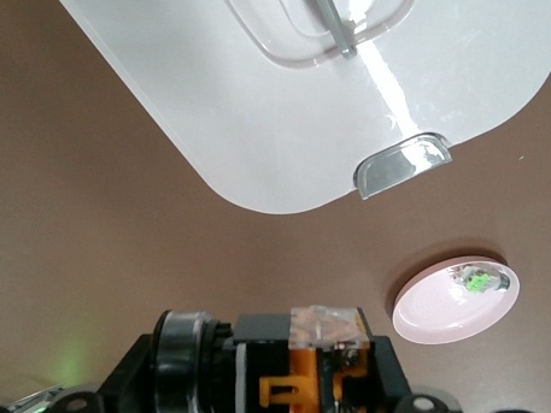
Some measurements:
From the viewpoint of this photo, the spot at (264, 78) is 25.7 cm away.
From the viewpoint of this photo, the spot at (444, 216) is 55.7 cm away.
Comparing the spot at (141, 384) with the spot at (47, 154), the object at greater depth is the spot at (47, 154).
Relative to the camera, the spot at (464, 129) is deeper than the orange switch at (299, 384) by 16.0 cm.
The spot at (100, 129) lies at roughly 43.4 cm from the camera.
In this image, the depth of the spot at (31, 90) is roughly 40.3 cm.
The orange switch at (299, 384) lies at a distance from the spot at (100, 129) of about 36.6 cm.
